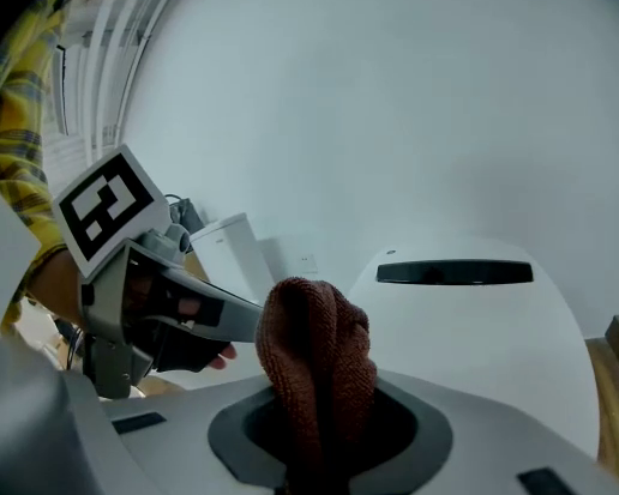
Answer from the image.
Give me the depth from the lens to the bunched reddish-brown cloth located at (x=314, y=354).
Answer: Maybe 7.1 cm.
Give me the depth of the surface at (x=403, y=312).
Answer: Maybe 25.0 cm.
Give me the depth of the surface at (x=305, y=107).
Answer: Maybe 52.3 cm.
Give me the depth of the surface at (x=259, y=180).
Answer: Maybe 73.3 cm.
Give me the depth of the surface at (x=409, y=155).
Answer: Maybe 42.0 cm.
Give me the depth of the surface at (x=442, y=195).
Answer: Maybe 40.6 cm.
